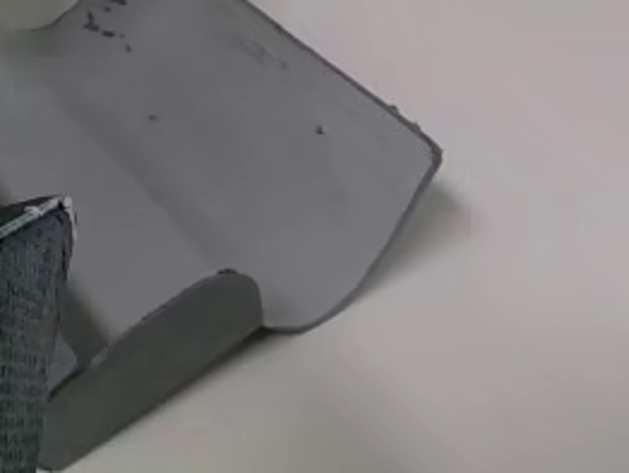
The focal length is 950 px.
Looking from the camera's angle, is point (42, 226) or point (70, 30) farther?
point (70, 30)

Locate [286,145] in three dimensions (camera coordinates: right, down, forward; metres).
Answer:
(-0.007, -0.025, 0.260)

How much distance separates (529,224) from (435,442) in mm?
76

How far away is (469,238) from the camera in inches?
9.97

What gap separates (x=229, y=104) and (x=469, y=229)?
7.6 centimetres

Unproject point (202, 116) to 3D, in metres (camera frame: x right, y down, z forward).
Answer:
(-0.032, -0.035, 0.270)

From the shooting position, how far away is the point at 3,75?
11.25 inches

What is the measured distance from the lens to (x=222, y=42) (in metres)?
0.281

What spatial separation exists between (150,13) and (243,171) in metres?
0.072

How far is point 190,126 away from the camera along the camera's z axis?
26.9 cm

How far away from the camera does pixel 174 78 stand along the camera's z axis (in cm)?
28.1

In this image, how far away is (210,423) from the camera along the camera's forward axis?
0.210m

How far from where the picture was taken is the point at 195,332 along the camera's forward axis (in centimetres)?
20.5

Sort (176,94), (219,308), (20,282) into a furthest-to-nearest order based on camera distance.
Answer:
(176,94) > (219,308) > (20,282)

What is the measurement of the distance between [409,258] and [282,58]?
7.0cm

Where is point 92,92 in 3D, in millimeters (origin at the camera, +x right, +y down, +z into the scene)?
(-66, -43, 283)

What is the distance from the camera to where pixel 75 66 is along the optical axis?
292mm

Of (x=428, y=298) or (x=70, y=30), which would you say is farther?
(x=70, y=30)

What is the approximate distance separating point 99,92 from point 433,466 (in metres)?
0.150

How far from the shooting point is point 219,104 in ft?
0.890

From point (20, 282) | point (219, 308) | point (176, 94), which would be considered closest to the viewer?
point (20, 282)

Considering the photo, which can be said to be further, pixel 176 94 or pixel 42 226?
pixel 176 94

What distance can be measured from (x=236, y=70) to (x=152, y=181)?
0.043 metres
